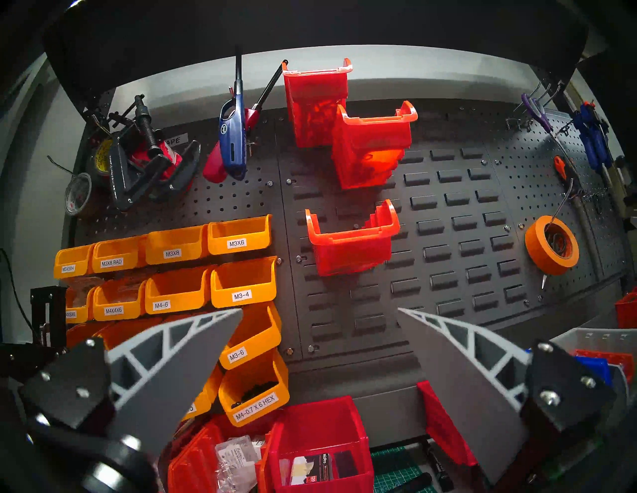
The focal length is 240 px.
Operator: Depth comparison between the spot at pixel column 487, row 201 and the orange-red ribbed tool box at column 196, row 461: which is farther?
Robot: spot at pixel column 487, row 201
Operator: Camera distance of the spot at pixel column 402, row 385 (millimetres)?
Robot: 379
Operator: Depth reading at the spot at pixel column 504, row 140 (millimetres)?
Robot: 500
Operator: Verify: the spot at pixel column 185, row 433 has smaller depth from the camera than the spot at pixel column 182, row 272. True or false?
Robot: true
